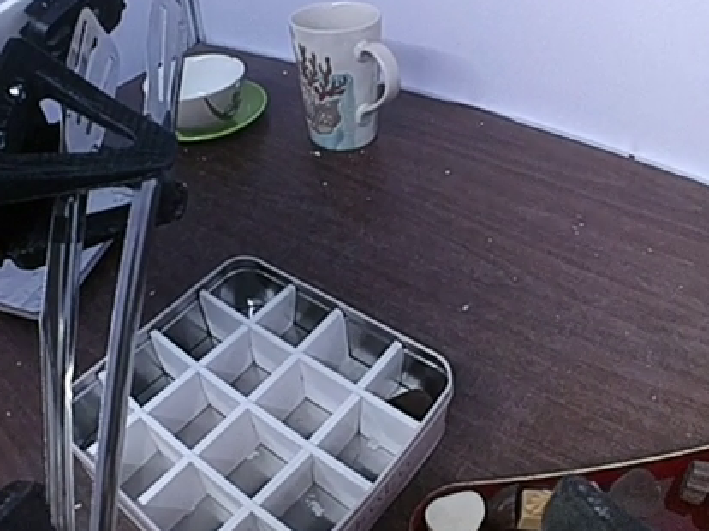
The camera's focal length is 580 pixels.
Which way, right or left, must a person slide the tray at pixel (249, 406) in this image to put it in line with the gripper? right
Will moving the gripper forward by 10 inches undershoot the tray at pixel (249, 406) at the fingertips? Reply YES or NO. NO
